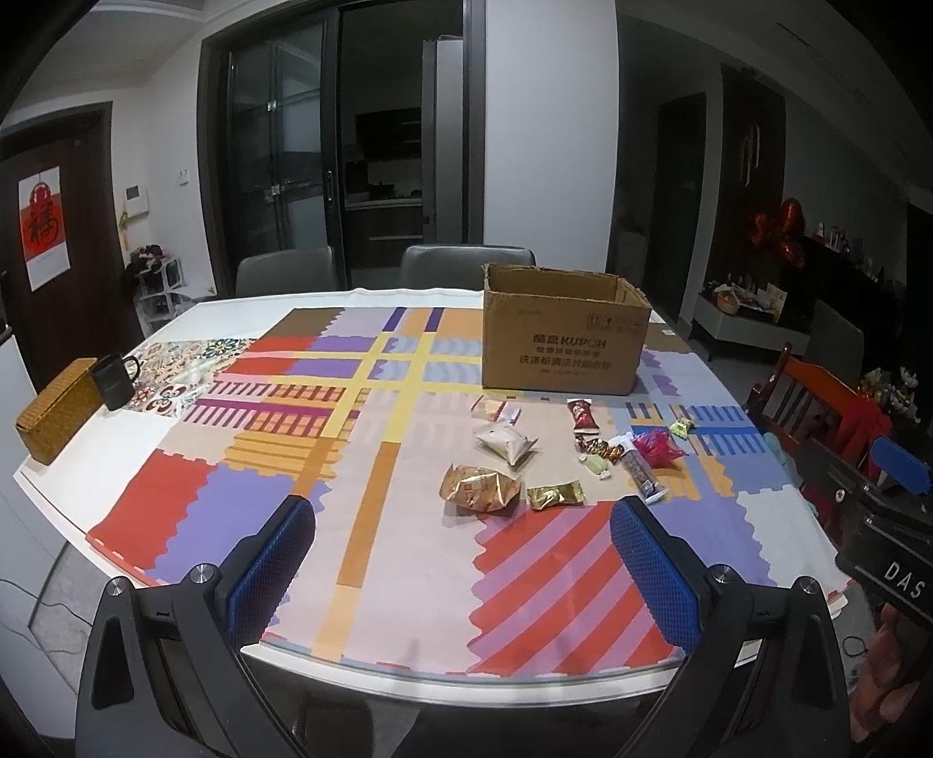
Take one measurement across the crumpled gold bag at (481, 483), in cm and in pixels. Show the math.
Real size ≈ 4.5 cm
Edge pixels: (474, 512), (486, 467)
Size in the image = √((486 − 474)² + (512 − 467)²) = 47 px
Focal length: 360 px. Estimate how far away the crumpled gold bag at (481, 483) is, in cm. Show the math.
Distance from the camera = focal length × real size ÷ size in the image = 360 × 4.5 ÷ 47 = 34.5 cm
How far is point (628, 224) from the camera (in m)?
3.16
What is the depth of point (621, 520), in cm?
9.9
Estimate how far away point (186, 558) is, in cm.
26.8
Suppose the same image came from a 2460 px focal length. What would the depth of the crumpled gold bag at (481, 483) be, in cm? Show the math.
Distance from the camera = focal length × real size ÷ size in the image = 2460 × 4.5 ÷ 47 = 235.5 cm
